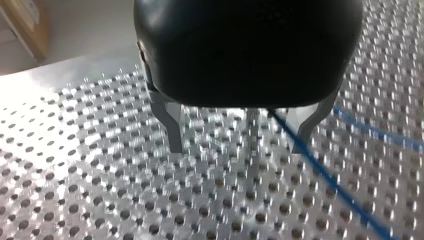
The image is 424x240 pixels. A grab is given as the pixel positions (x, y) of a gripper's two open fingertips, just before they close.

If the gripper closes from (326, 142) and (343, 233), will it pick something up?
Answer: No

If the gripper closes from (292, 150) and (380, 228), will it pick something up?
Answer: Yes

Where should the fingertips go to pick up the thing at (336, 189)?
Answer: [[294, 151], [379, 221]]

